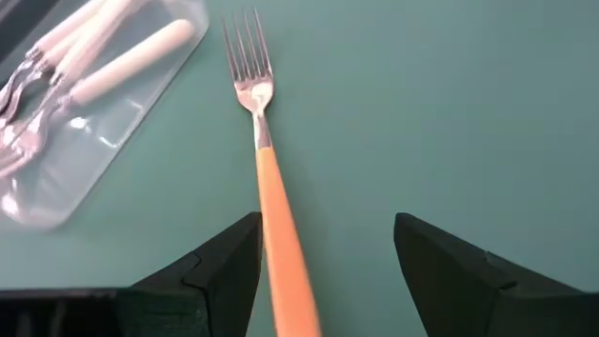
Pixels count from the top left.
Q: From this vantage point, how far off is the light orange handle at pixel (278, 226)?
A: approximately 15 centimetres
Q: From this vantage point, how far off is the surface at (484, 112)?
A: approximately 17 centimetres
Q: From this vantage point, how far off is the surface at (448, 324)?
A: approximately 7 centimetres
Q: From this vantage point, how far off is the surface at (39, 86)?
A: approximately 20 centimetres
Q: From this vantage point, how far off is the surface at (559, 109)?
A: approximately 16 centimetres
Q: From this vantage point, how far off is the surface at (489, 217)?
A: approximately 15 centimetres
